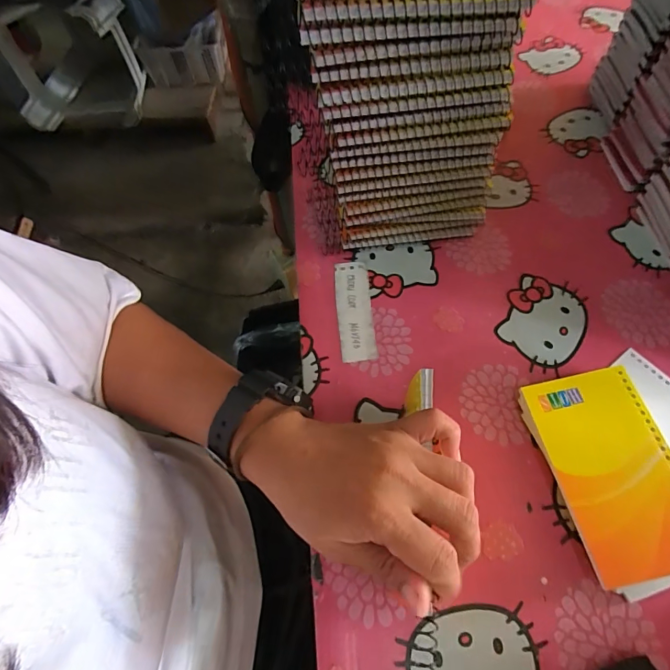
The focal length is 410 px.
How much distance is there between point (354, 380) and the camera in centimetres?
34.3

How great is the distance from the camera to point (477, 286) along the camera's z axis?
14.67 inches

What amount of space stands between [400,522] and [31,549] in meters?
0.17

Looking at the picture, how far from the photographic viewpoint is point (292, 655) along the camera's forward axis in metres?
0.32

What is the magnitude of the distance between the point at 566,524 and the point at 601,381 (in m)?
0.10

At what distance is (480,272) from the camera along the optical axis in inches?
15.04

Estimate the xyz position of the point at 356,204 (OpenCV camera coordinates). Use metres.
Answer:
(0.020, -0.114, 0.355)

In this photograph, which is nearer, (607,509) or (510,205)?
(607,509)

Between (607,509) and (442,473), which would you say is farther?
(607,509)

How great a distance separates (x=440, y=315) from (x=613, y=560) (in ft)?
0.70

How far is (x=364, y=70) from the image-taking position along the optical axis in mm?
261

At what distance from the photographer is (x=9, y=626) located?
0.18 metres

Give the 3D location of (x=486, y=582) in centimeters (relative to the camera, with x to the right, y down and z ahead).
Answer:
(10.2, 16.6, 26.6)

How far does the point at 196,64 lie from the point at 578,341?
2.06m

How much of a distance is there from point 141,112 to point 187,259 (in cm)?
61.6

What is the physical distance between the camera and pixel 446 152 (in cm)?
31.7

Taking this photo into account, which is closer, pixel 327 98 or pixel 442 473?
pixel 442 473

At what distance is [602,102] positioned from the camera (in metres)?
0.46

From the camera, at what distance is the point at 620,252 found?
37.7 centimetres

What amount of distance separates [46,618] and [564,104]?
2.129ft

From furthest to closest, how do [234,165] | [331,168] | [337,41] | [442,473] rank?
[234,165] → [331,168] → [337,41] → [442,473]

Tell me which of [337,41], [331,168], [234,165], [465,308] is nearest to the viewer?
[337,41]

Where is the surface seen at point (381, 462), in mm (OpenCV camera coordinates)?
(25, 66, 207)
